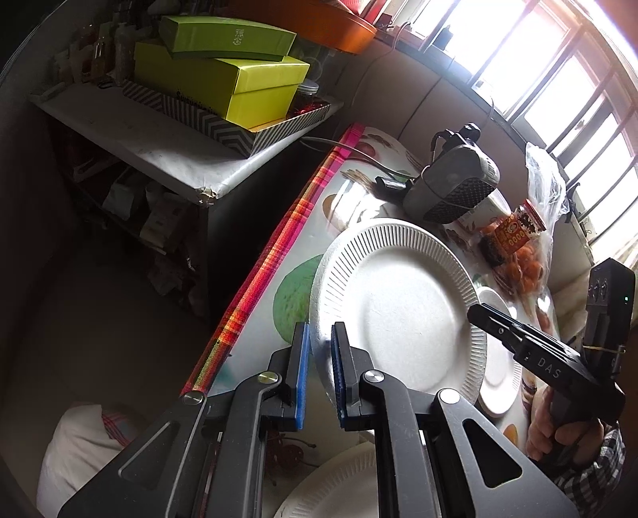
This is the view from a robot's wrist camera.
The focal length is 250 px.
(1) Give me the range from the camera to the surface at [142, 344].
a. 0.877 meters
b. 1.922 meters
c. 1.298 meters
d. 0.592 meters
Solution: d. 0.592 meters
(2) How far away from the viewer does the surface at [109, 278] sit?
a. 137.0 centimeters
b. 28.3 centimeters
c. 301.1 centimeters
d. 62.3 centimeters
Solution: d. 62.3 centimeters
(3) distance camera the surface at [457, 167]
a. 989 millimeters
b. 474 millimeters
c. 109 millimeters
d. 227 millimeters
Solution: d. 227 millimeters
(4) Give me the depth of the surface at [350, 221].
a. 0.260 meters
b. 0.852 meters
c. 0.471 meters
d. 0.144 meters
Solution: a. 0.260 meters
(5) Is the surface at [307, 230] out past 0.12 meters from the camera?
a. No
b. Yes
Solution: b. Yes
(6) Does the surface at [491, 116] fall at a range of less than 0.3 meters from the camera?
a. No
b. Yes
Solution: a. No
